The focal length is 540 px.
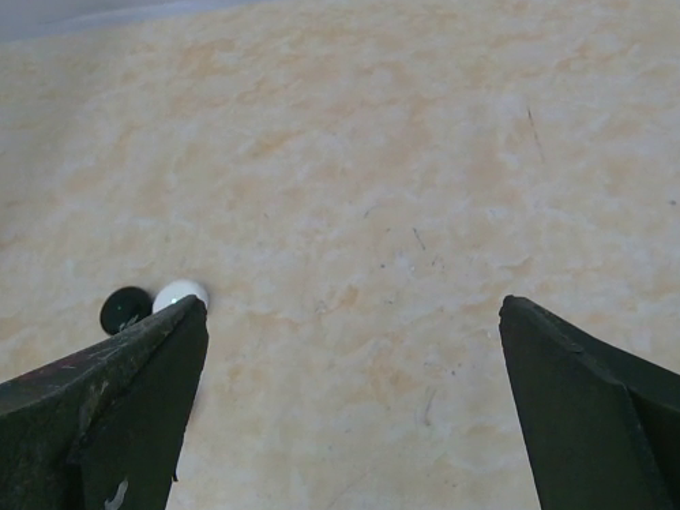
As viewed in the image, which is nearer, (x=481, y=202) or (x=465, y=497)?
(x=465, y=497)

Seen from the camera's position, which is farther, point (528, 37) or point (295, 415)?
point (528, 37)

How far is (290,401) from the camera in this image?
0.420 meters

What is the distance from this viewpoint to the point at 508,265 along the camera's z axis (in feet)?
1.378

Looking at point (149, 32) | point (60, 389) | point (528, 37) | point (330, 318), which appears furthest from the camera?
point (149, 32)

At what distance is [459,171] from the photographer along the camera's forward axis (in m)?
0.476

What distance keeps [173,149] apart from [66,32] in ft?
1.221

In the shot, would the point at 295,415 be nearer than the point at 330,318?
Yes

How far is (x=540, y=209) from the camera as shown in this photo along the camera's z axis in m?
0.435

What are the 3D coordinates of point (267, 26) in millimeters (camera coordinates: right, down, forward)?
(-91, -288, 666)

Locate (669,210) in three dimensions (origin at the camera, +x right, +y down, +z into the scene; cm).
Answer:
(25.8, -3.4, 40.1)

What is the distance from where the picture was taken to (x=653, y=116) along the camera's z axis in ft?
1.457

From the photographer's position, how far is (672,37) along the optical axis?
0.479 metres

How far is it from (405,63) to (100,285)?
386 mm

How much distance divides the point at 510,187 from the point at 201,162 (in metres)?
0.324

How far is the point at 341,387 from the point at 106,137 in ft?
1.442

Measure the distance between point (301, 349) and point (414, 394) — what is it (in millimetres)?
100

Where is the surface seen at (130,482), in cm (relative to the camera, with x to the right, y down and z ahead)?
(-3.9, 4.2, 10.2)

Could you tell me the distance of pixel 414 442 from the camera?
0.378 metres

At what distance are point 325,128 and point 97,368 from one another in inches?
18.96

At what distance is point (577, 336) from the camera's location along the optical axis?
0.355 feet

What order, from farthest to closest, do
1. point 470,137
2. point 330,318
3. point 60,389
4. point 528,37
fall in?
point 528,37 > point 470,137 > point 330,318 > point 60,389

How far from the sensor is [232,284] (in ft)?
1.606
